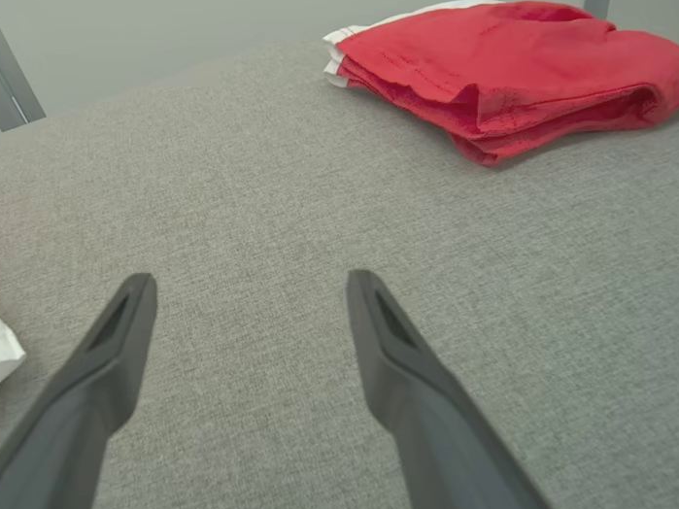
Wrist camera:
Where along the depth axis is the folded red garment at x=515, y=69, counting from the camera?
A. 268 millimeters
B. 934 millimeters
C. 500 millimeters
A.
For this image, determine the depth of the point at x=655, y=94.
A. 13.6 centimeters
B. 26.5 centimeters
B.
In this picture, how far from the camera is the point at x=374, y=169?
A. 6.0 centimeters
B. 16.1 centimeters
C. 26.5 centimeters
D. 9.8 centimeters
C.
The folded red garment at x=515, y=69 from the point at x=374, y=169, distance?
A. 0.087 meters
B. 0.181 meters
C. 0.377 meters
A.
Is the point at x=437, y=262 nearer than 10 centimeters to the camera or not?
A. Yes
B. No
B.
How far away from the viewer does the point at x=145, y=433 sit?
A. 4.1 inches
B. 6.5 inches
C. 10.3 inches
B.
